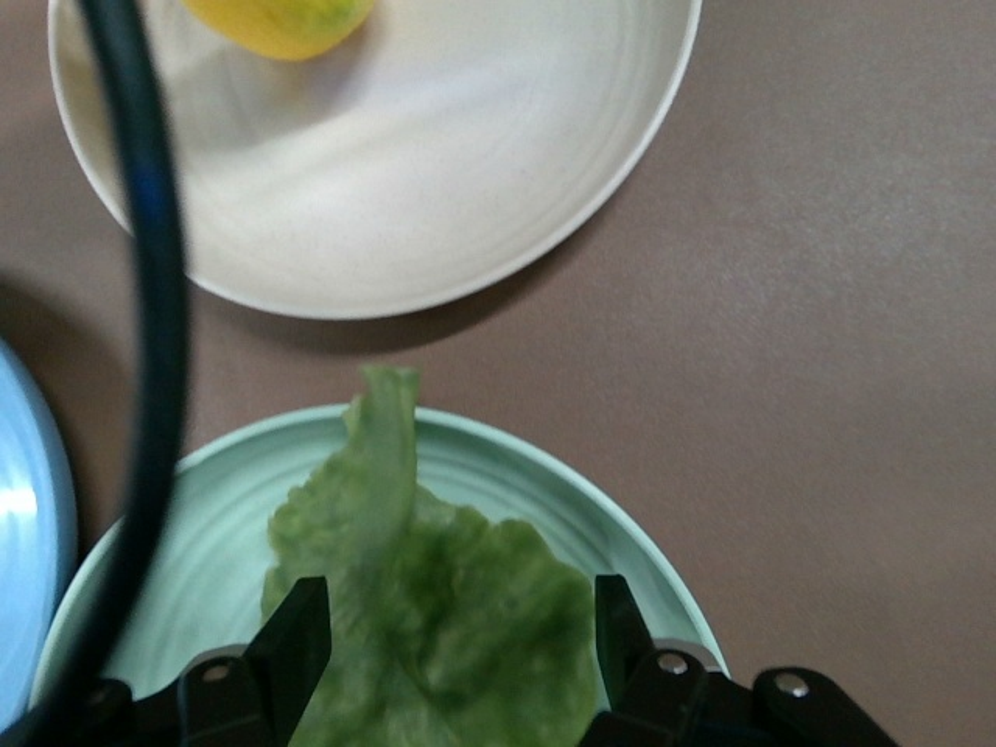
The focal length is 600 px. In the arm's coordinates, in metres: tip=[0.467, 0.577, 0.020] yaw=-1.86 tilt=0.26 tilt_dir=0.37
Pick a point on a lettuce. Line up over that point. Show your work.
Lettuce: pixel (464, 626)
Going straight down, the gripper lands at: (462, 595)
Offset right in the picture ≈ 0.002 m
Offset up in the picture ≈ -0.007 m
Picture right, in the arm's axes = (cos(yaw), sin(yaw)) = (cos(-1.86), sin(-1.86)) = (-0.285, -0.958)
Picture up, in the arm's axes = (-sin(yaw), cos(yaw)) = (0.958, -0.285)
Move = offset right * picture right + offset up * picture up = 0.002 * (-0.285, -0.958) + (-0.007) * (0.958, -0.285) = (-0.007, 0.000) m
Goal = tip + move = (0.467, 0.577) + (-0.007, 0.000) = (0.460, 0.577) m
Length of the move = sqrt((-0.007)^2 + 0.000^2) = 0.007 m
Lined up already (within 0.02 m)? 0.007 < 0.02, so yes
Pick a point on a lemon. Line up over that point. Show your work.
Lemon: pixel (282, 30)
Going straight down, the gripper lands at: (462, 595)
Offset right in the picture ≈ -0.041 m
Offset up in the picture ≈ 0.151 m
Picture right, in the arm's axes = (cos(yaw), sin(yaw)) = (cos(-1.86), sin(-1.86)) = (-0.285, -0.958)
Picture up, in the arm's axes = (-sin(yaw), cos(yaw)) = (0.958, -0.285)
Move = offset right * picture right + offset up * picture up = -0.041 * (-0.285, -0.958) + 0.151 * (0.958, -0.285) = (0.156, -0.004) m
Goal = tip + move = (0.467, 0.577) + (0.156, -0.004) = (0.623, 0.573) m
Length of the move = sqrt(0.156^2 + (-0.004)^2) = 0.156 m
Lined up already (within 0.02 m)? 0.156 >= 0.02, so no
